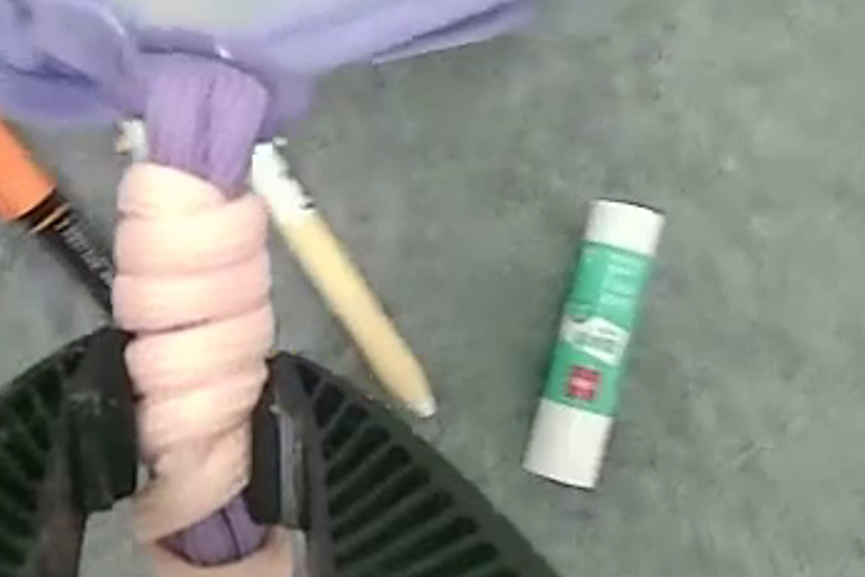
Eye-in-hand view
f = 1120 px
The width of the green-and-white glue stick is 0.8 inches.
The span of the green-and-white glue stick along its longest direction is 3.3 inches.
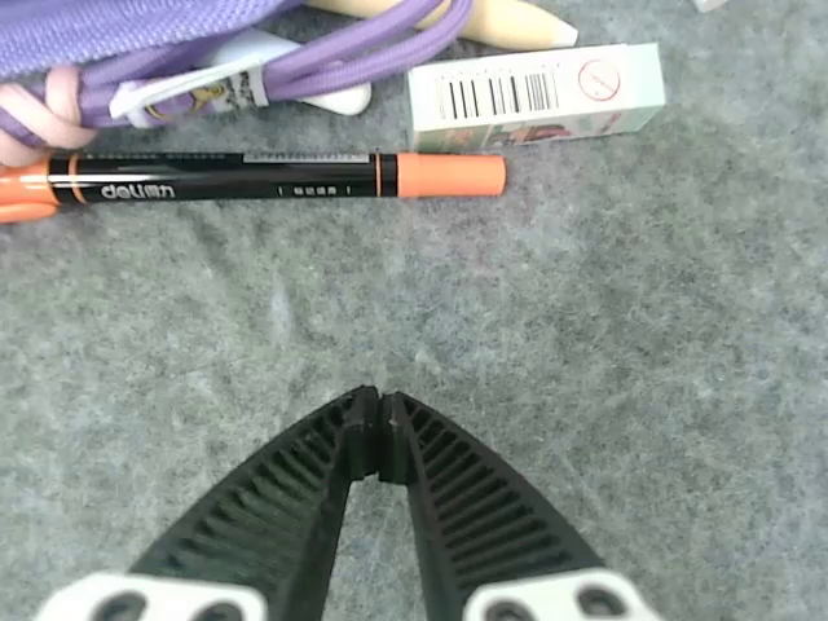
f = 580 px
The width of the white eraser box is 0.8 inches.
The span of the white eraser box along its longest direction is 2.4 inches.
